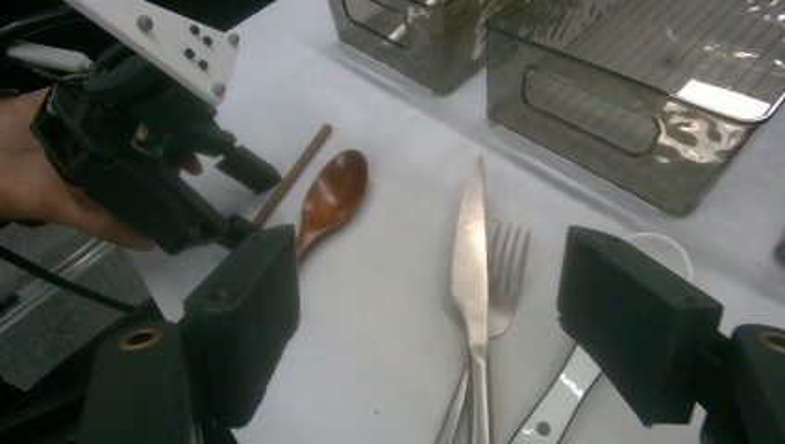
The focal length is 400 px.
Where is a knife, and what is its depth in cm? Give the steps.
Location: (469, 256)
Endpoints: (454, 301), (487, 300)
Span in the image = √((487 − 454)² + (301 − 300)²) = 33 px
Real span ≈ 1.8 cm
Depth = focal length × real span ÷ span in the image = 400 × 1.8 ÷ 33 = 21.8 cm
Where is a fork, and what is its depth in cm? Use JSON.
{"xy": [506, 256], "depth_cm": 24.4}
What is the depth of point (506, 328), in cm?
21.9
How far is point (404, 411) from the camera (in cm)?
20.7
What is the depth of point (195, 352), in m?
0.07
